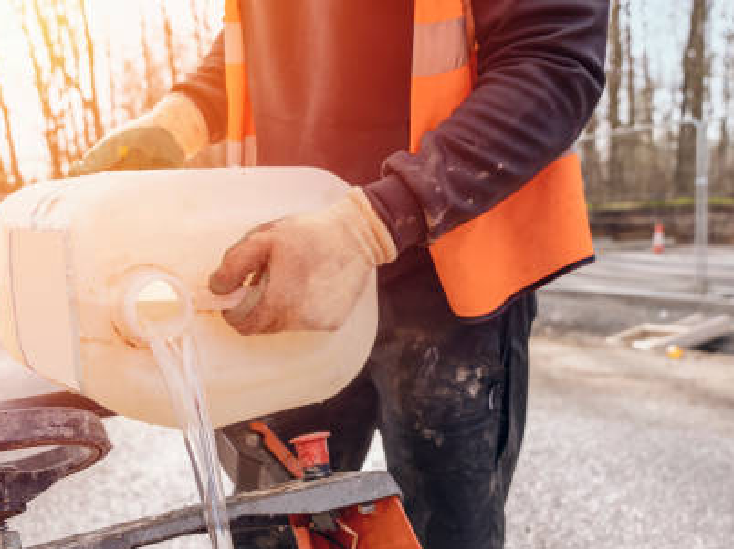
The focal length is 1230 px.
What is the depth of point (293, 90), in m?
1.67
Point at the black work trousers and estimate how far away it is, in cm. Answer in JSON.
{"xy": [428, 442], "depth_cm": 161.2}
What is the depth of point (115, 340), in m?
1.35
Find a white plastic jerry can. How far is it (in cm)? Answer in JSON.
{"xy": [159, 278], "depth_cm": 133.1}
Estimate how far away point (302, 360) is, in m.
1.48
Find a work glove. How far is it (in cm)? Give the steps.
Pixel: (304, 267)
Edges: (223, 312), (386, 227)
Size in the image = sqrt((386 - 223)**2 + (312 - 227)**2) = 184 px
True size ~ 20.3 cm
Depth = focal length * true size / size in the image = 1230 * 20.3 / 184 = 135.7 cm
